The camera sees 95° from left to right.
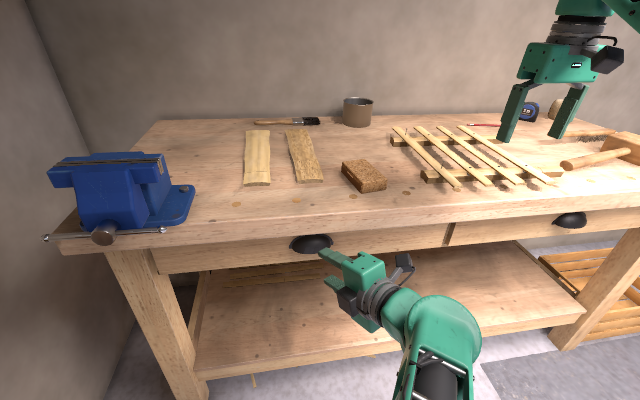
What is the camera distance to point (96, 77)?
0.908m

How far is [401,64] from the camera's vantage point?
104.2 centimetres

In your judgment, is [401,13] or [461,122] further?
[461,122]

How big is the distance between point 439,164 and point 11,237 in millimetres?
1039

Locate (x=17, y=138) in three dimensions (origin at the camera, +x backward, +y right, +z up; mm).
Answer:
(-735, -760, 155)

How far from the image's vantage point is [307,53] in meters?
0.972

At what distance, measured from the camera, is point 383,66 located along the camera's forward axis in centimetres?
103.5

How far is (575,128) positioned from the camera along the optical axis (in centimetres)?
106.3

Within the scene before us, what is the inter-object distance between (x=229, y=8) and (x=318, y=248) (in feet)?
2.496

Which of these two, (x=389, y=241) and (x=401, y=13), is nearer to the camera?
(x=389, y=241)

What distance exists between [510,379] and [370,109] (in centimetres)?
113.1

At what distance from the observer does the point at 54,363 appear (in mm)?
806

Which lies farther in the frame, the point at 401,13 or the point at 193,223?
the point at 401,13

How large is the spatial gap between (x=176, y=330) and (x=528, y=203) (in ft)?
2.944

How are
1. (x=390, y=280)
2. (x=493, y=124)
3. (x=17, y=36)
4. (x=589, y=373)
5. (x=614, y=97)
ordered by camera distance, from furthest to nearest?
(x=614, y=97)
(x=589, y=373)
(x=493, y=124)
(x=17, y=36)
(x=390, y=280)

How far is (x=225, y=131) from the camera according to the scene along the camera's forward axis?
92.6 centimetres

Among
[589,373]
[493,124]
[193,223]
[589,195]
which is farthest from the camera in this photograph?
[589,373]

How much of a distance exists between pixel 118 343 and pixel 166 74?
3.326 ft

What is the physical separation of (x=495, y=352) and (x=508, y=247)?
46.8cm

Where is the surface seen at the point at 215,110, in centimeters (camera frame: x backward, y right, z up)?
(-101.9, -36.4, 31.2)

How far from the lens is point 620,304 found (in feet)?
4.603

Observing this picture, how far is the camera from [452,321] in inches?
13.51

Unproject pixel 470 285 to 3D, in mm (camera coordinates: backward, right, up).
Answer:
(-1170, 602, -342)
